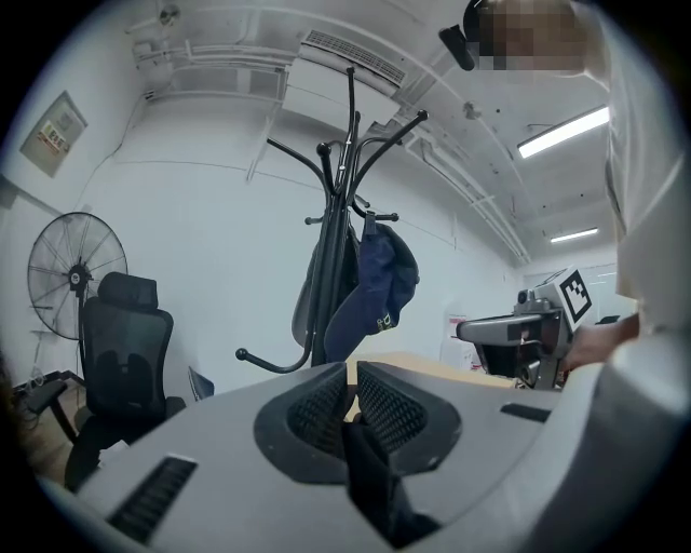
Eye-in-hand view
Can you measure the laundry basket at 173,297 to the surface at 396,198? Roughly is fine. I can't see the laundry basket here.
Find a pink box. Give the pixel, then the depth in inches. I can't find the pink box in this picture.
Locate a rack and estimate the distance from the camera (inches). 346,206, 12 inches
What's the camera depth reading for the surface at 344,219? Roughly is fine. 12 inches
